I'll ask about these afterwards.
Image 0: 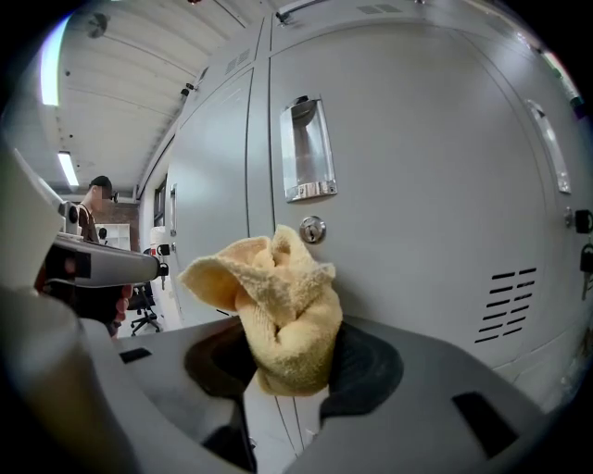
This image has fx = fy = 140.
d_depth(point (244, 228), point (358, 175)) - 1.9in.
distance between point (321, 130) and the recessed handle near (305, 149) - 0.8in.
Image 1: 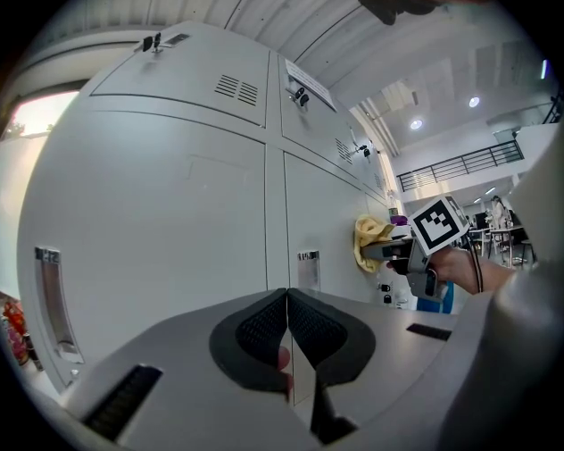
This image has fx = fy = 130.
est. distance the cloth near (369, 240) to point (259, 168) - 9.0in.
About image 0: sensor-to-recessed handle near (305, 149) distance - 4.0in.
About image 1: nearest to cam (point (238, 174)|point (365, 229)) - Point (238, 174).
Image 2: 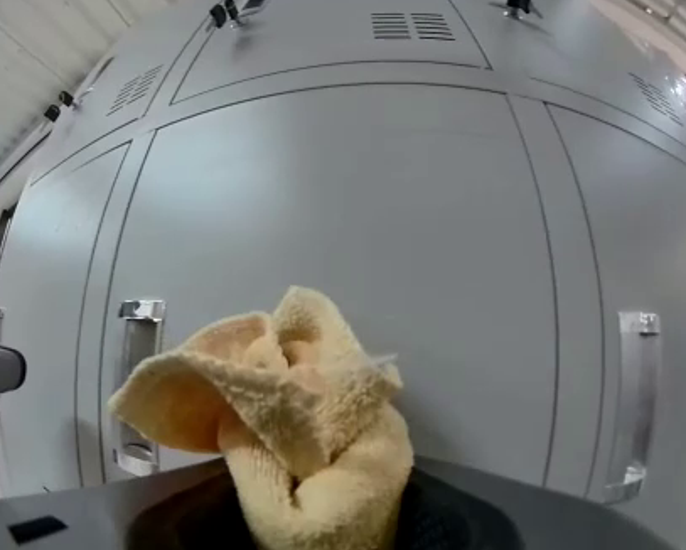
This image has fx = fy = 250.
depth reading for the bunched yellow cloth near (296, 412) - 2.4in.
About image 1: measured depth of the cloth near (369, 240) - 9.0in.
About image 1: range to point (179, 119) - 4.1in.
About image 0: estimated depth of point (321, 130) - 3.8in.
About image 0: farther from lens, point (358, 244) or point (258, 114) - Point (258, 114).
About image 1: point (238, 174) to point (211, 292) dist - 4.8in.
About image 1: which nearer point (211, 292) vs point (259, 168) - Point (211, 292).
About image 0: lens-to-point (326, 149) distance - 3.8in.
